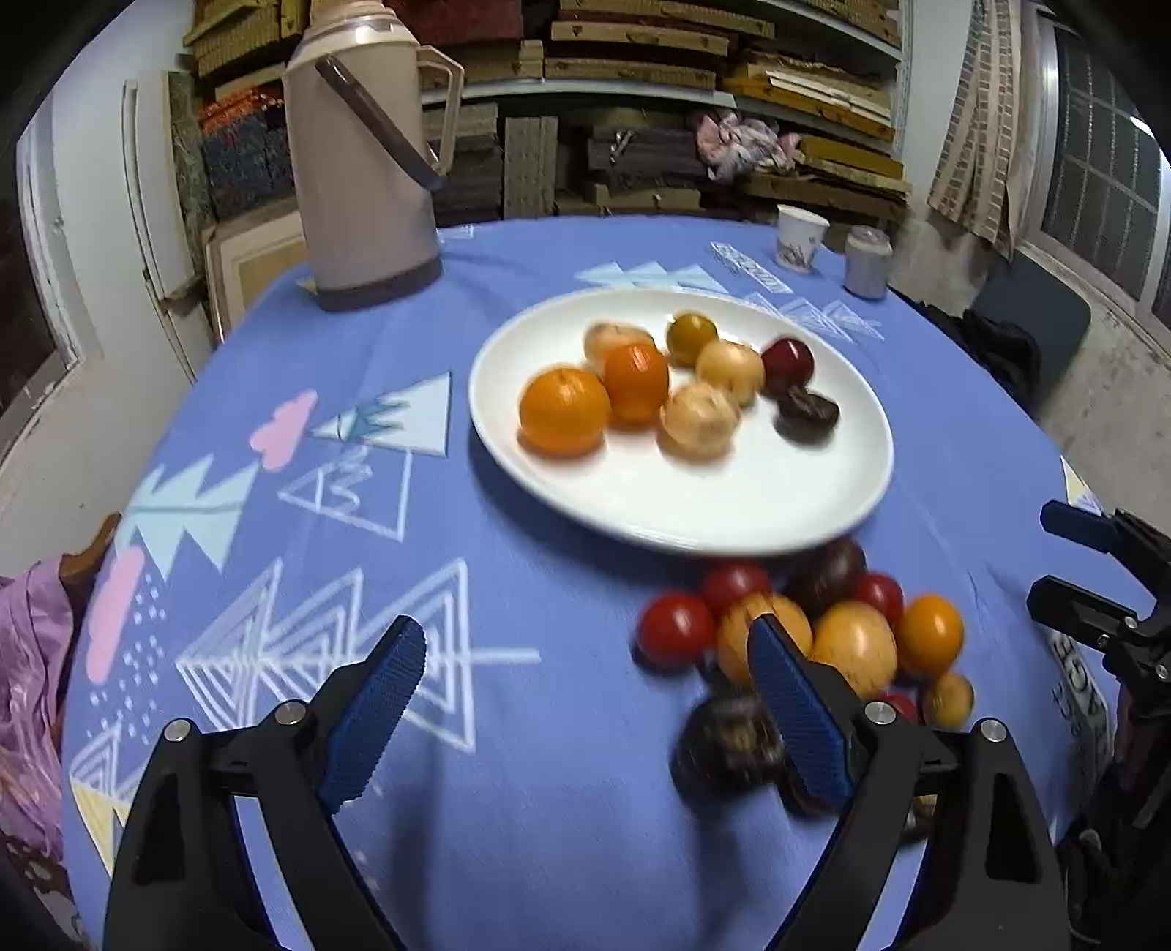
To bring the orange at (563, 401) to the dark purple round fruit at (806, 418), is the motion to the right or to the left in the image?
right
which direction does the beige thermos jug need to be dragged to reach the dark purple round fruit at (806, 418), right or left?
right
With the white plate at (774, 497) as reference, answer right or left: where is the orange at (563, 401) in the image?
left
